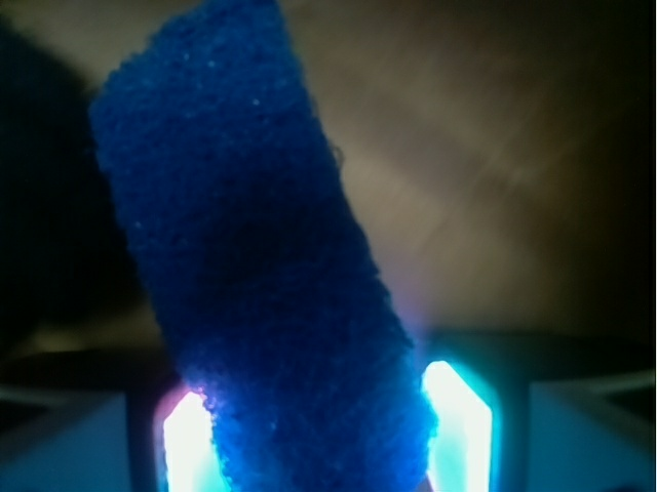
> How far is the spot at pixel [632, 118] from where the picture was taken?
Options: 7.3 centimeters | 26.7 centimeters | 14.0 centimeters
7.3 centimeters
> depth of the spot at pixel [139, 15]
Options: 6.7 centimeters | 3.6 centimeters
6.7 centimeters
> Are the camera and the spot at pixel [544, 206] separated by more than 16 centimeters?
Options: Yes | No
No
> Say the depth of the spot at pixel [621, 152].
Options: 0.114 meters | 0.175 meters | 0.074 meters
0.074 meters
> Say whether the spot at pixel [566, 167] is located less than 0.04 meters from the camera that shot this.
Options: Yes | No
No
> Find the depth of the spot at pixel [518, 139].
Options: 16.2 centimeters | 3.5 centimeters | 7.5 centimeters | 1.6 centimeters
7.5 centimeters
